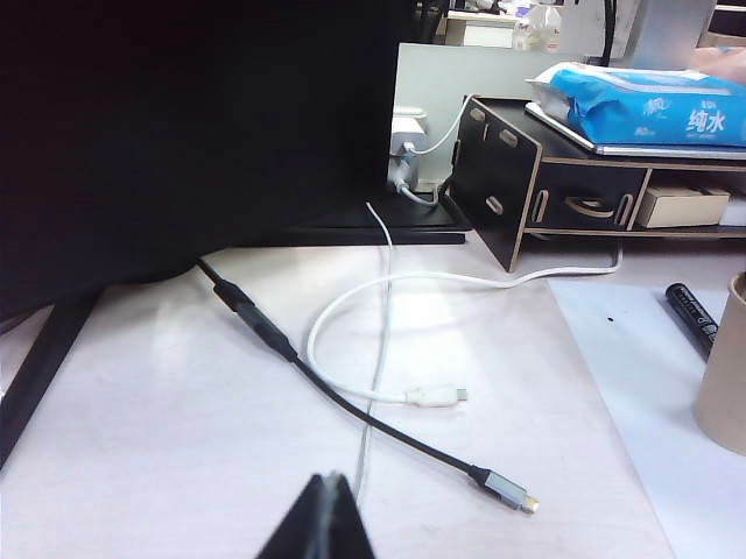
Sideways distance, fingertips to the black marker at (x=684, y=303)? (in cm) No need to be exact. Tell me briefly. Best guess: 26 cm to the right.
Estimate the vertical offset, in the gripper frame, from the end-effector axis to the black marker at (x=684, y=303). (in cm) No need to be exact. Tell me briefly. Move the gripper 15 cm down.
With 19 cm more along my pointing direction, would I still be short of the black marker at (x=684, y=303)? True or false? True.
